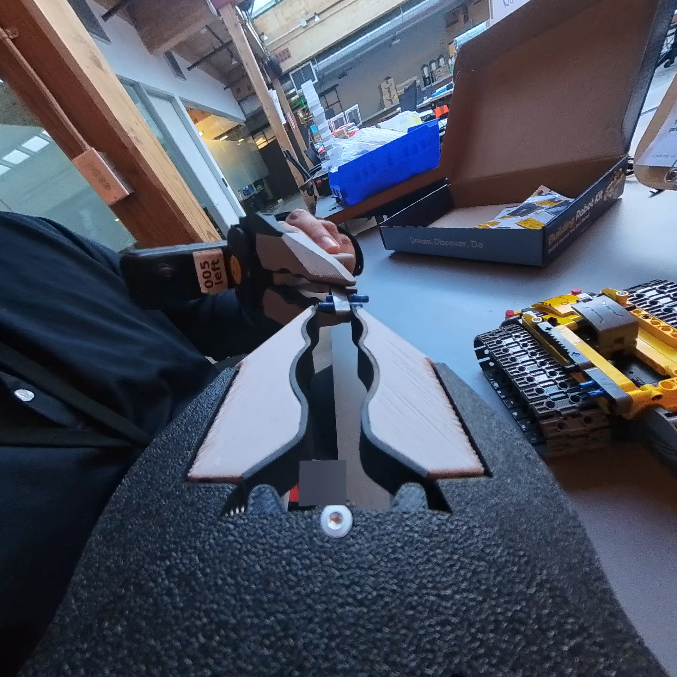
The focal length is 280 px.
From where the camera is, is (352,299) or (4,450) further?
(4,450)

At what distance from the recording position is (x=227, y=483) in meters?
0.06

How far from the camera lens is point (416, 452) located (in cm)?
6.8

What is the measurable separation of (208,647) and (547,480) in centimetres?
6.8

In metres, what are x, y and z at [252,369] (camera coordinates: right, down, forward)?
(-0.028, 0.010, 0.094)

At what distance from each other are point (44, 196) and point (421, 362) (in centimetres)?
400.1

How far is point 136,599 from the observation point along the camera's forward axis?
0.138 feet

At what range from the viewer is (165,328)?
0.37m

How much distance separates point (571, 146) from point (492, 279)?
293 mm

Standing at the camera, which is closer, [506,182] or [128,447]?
[128,447]

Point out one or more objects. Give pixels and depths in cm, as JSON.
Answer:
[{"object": "blue bin", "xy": [388, 161], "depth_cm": 74.6}, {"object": "open cardboard box", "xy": [513, 205], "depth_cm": 57.9}, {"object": "short dark grey beam", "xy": [341, 306], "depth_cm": 14.7}, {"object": "grey table", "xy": [421, 289], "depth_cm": 47.4}]

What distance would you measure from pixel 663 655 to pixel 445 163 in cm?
75.3

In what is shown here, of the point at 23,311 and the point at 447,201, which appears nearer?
the point at 23,311

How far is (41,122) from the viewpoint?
2.357 feet

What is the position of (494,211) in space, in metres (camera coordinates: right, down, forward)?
(0.325, -0.264, 0.589)

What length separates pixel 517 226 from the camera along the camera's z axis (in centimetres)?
49.3

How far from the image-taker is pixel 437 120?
2.358 ft

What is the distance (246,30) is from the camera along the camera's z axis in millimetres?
4585
